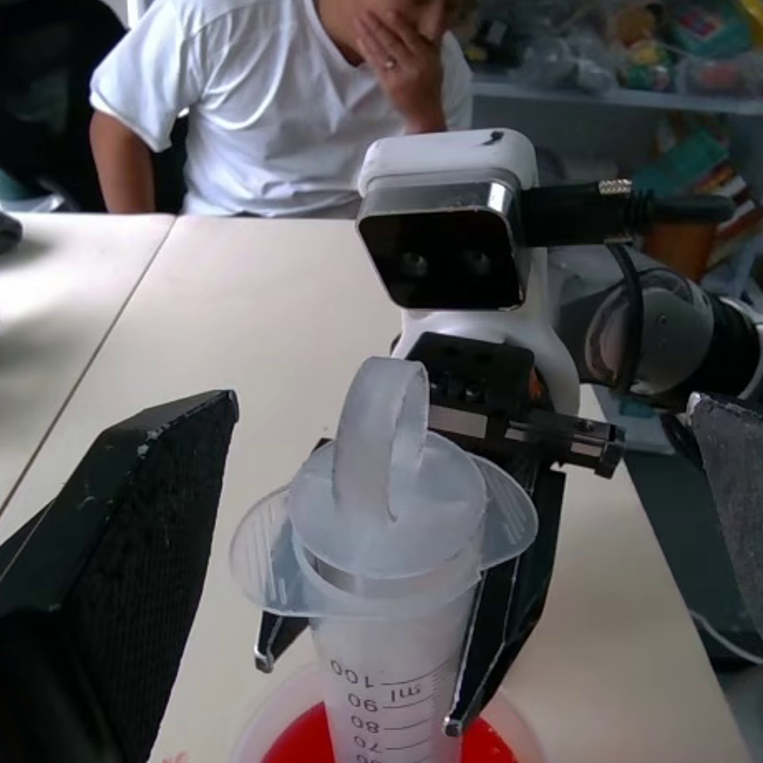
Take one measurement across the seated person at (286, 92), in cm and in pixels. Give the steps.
Actual size ≈ 56.7 cm
Endpoints: (90, 92), (471, 92)
Apparent size = 471 − 90 = 381 px
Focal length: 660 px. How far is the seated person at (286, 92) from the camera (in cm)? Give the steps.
Distance = focal length × actual size ÷ apparent size = 660 × 56.7 ÷ 381 = 98.2 cm
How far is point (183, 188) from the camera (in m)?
1.098
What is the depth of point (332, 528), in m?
0.110
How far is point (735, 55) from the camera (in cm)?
144.1
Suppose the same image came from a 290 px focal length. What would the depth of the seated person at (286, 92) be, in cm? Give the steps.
Distance = focal length × actual size ÷ apparent size = 290 × 56.7 ÷ 381 = 43.2 cm
